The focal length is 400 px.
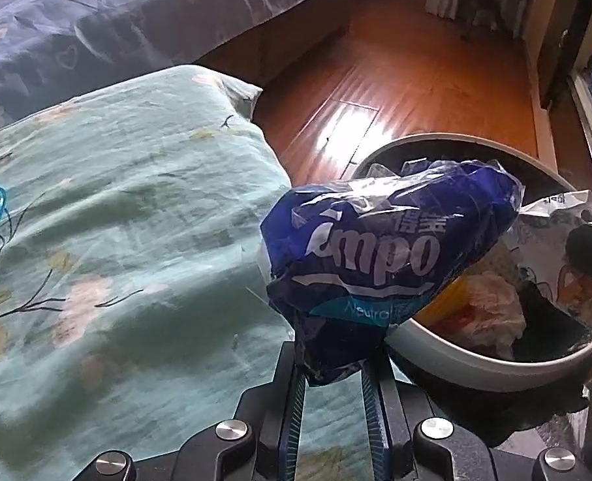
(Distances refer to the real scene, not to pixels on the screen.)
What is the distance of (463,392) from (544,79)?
1.238m

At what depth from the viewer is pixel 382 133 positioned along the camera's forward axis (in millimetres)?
1090

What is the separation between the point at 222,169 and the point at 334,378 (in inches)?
6.28

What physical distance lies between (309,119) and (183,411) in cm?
106.6

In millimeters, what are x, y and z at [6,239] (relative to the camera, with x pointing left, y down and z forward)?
(178, -2, 199)

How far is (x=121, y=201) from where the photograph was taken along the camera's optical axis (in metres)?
0.215

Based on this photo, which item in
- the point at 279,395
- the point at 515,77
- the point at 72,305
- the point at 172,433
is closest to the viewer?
the point at 279,395

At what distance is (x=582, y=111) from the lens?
0.702m

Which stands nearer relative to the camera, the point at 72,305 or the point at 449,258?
the point at 449,258

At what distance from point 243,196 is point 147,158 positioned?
0.077m

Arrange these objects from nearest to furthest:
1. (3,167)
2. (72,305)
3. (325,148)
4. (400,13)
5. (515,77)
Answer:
1. (72,305)
2. (3,167)
3. (325,148)
4. (515,77)
5. (400,13)

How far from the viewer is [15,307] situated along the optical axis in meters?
0.172

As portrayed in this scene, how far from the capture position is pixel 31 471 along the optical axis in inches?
4.71

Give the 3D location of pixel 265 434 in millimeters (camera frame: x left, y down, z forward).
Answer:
(7, 41, 78)

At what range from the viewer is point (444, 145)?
29.6 centimetres

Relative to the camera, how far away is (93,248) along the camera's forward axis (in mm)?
196

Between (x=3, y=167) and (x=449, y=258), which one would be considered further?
(x=3, y=167)

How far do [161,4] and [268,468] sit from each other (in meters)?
0.735

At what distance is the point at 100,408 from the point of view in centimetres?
14.0

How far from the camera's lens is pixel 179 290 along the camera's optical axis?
0.169m

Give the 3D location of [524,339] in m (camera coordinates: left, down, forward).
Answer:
(-0.171, 0.074, 0.262)

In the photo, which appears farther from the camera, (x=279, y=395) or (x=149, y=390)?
(x=149, y=390)

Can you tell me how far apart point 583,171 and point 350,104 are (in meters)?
0.738
